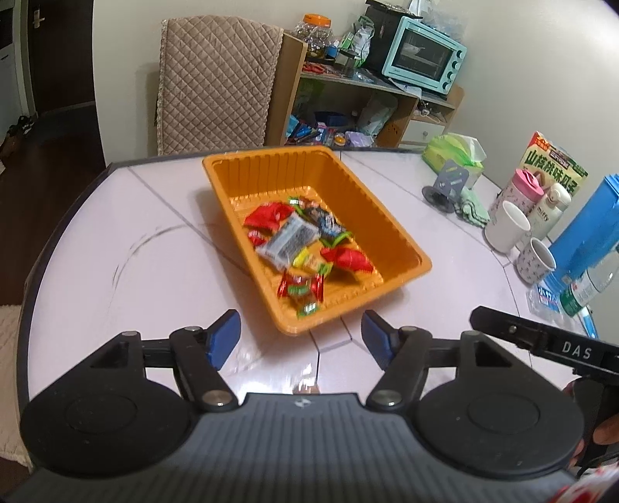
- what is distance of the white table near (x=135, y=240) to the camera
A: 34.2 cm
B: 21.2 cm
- A
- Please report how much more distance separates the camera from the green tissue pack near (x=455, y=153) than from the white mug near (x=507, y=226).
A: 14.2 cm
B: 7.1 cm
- A
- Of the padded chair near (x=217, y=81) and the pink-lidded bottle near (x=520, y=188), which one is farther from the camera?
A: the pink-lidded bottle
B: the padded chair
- B
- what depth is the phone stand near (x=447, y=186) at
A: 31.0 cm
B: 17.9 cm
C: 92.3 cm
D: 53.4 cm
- D
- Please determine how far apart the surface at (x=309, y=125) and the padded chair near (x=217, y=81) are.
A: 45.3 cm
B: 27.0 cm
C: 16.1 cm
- A
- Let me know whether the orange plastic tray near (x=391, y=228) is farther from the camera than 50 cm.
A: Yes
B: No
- B
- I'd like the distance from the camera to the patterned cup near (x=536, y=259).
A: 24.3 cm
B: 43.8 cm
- B
